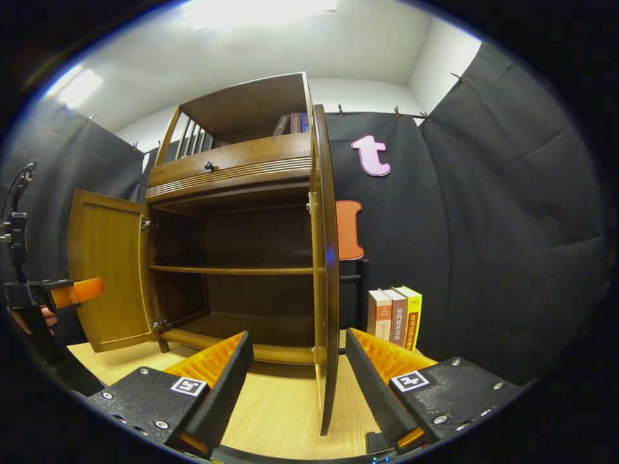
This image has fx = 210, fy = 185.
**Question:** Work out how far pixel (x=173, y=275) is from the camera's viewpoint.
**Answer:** 66.9 cm

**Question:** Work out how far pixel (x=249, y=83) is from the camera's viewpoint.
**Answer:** 59.3 cm

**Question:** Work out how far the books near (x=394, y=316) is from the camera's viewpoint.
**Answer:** 45.7 cm

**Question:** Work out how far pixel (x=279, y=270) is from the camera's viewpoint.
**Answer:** 46.4 cm

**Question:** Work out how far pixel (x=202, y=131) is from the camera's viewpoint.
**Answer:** 89.4 cm

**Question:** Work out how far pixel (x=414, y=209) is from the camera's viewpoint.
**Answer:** 95.5 cm

